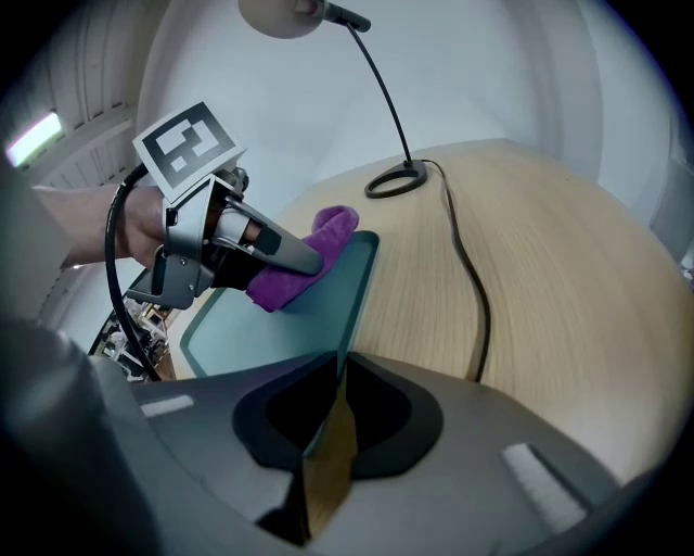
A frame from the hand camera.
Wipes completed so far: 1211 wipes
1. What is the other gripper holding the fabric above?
A teal tray
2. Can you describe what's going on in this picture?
A hand-held gripper with a black-and-white square marker on it is holding a purple cloth over a teal tray. A desk lamp with a thin black stem and a round base stands behind it, its cord running across the table. Another gripper's jaws fill the bottom of the view, and a pale wall is in the background.
3. In three-dimensional space, how far apart are the spot at pixel (x=471, y=286) and the cloth seen at (x=329, y=240)? Answer in a sentence.
The segment joining the spot at pixel (x=471, y=286) and the cloth seen at (x=329, y=240) has a length of 14.3 cm.
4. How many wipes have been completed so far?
1211 wipes
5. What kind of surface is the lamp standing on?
A light wooden tabletop
6. Is it the case that the spot at pixel (x=472, y=379) lies farther from the camera than the cloth seen at (x=329, y=240)?
no
7. Determine the additional camera distance of the spot at pixel (x=319, y=224) over the spot at pixel (x=440, y=340). Answer in a sentence.
The spot at pixel (x=319, y=224) is farther from the camera than the spot at pixel (x=440, y=340) by 9.2 cm.
